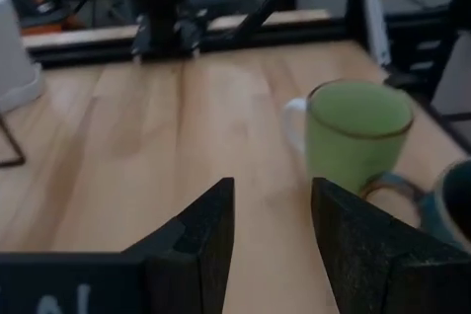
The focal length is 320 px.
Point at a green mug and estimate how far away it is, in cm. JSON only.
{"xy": [359, 115], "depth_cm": 30.9}
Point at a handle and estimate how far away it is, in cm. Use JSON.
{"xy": [298, 105], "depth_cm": 30.6}
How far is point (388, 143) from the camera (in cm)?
24.4
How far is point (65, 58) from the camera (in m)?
0.577
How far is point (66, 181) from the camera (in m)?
0.362
